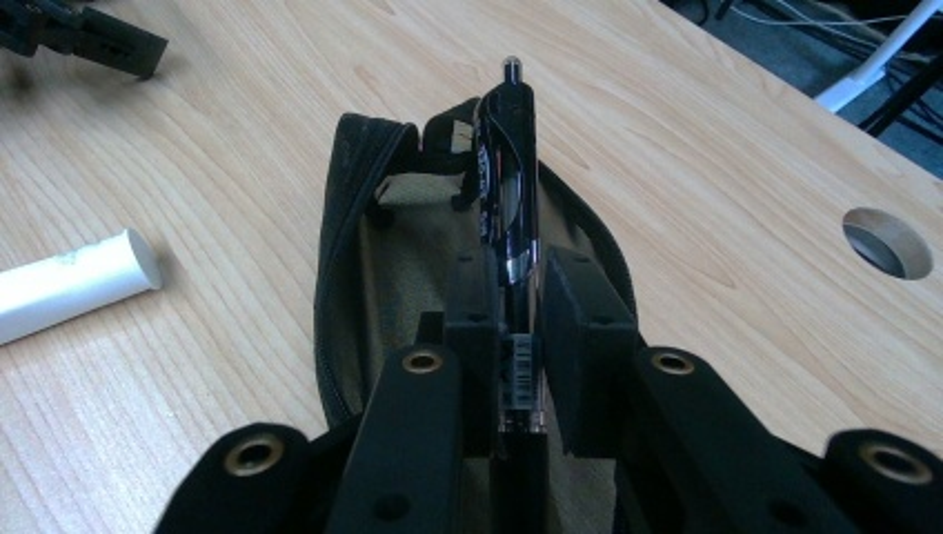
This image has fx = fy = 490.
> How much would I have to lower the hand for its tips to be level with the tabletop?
9.6 cm
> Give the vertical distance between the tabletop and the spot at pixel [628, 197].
0.0 cm
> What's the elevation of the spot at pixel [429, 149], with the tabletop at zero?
3.9 cm
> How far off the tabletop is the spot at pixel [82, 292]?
1.6 cm
